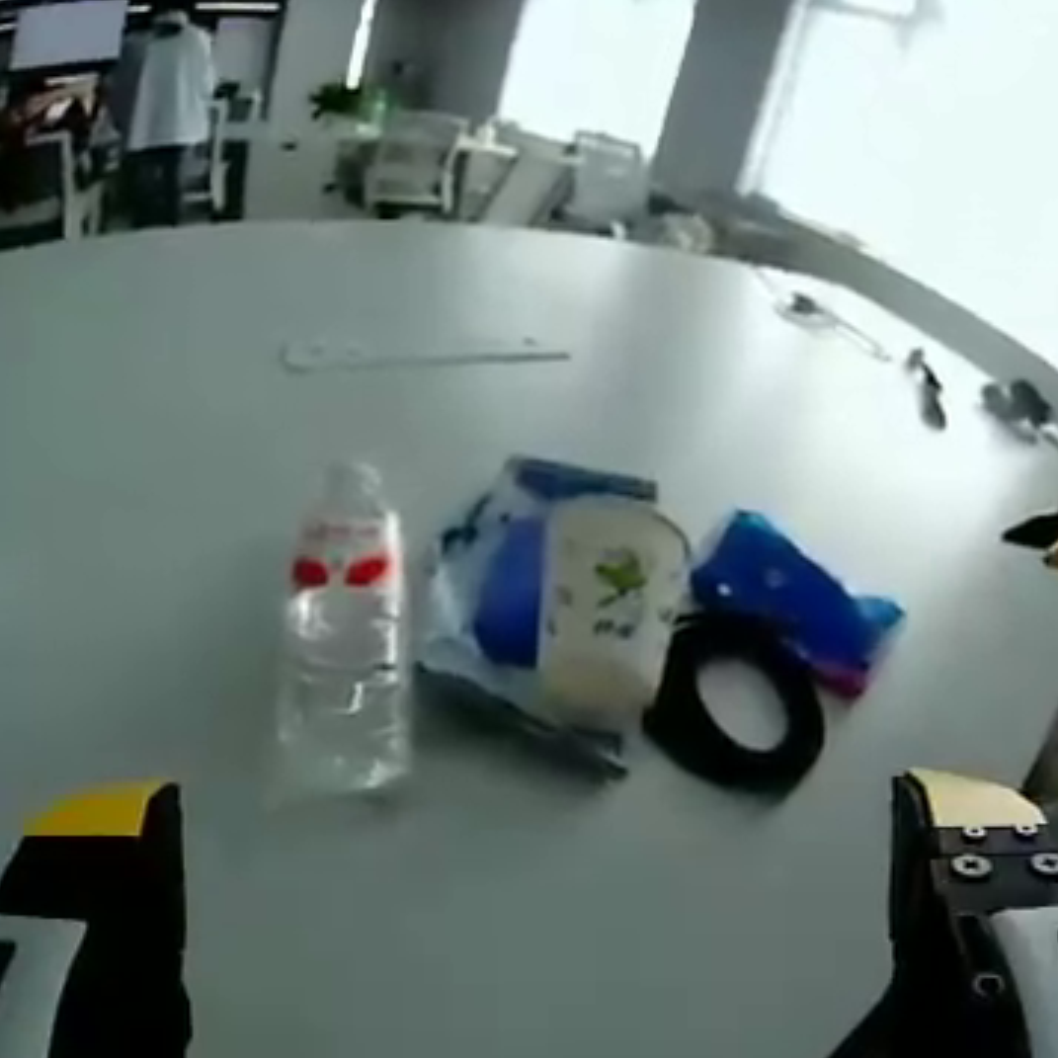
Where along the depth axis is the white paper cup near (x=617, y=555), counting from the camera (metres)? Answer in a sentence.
Along the camera's viewing axis, the white paper cup near (x=617, y=555) is 0.269 metres out.
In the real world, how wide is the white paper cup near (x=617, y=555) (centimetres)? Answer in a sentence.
In reality, the white paper cup near (x=617, y=555) is 5.6 centimetres wide.
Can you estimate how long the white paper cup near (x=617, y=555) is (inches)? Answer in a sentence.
The true length of the white paper cup near (x=617, y=555), not its pixel size, is 3.9 inches.
